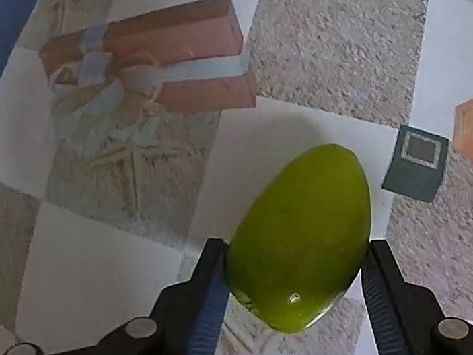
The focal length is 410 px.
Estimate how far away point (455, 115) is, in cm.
14.6
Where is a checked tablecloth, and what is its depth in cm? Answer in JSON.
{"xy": [352, 17], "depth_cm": 15.7}
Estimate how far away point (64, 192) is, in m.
0.15
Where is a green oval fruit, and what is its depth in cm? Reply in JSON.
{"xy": [301, 240], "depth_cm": 10.3}
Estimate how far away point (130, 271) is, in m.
0.14
